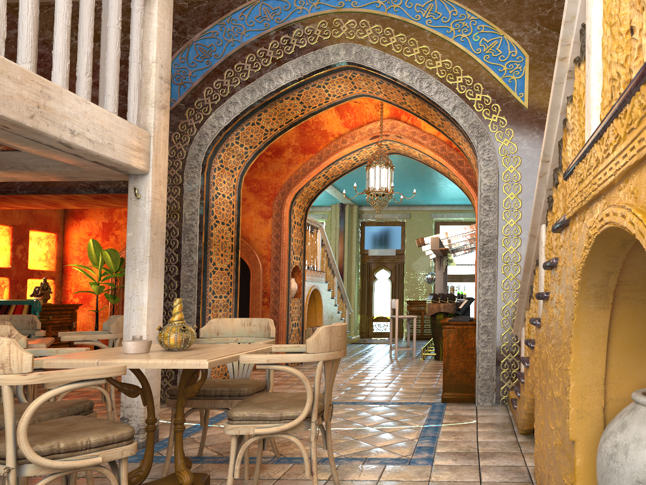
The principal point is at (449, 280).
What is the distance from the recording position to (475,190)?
10045 millimetres

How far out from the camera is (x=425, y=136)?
1011 centimetres

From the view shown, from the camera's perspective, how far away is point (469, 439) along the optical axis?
509 centimetres

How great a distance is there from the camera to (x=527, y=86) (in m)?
6.88

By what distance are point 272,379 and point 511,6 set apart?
5.48 m

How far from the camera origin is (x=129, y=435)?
9.05 feet

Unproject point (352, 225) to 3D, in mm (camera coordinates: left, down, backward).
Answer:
(3334, -1841, -17704)

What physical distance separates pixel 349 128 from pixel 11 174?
5971 mm

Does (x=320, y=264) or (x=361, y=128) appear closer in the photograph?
(x=361, y=128)

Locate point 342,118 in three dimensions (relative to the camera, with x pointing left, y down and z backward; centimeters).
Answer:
(211, -304, -1004)

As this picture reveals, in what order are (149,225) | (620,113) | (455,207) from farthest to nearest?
(455,207), (149,225), (620,113)

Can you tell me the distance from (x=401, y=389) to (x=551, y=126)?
210 inches

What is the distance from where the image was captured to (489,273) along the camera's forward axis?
6750 mm

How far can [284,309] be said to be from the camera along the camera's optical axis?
10113mm

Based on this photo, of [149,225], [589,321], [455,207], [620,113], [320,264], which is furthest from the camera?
[455,207]

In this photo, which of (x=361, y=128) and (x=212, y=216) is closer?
(x=212, y=216)

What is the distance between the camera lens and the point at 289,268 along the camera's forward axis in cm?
1035

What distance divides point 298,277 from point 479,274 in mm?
5567

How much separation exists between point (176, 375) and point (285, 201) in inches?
165

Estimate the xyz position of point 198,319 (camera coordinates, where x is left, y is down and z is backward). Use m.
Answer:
(3.29, 0.49, -6.96)

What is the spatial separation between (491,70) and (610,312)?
5.34m

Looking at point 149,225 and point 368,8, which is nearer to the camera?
point 149,225

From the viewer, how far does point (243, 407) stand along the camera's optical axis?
130 inches
